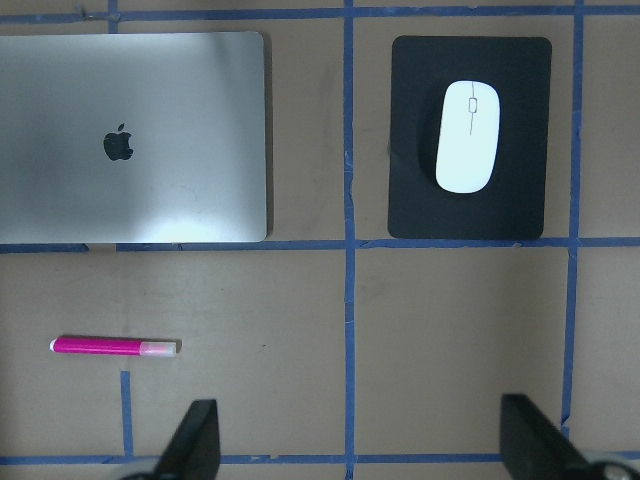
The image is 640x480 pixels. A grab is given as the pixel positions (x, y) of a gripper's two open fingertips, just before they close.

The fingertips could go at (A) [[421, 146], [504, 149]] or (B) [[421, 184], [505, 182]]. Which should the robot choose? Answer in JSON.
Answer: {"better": "A", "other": "off_balance"}

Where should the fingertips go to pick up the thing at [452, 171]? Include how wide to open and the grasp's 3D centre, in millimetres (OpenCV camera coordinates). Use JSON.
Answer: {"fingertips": [[426, 135], [502, 141]], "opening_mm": 80, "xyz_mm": [148, -106, 484]}

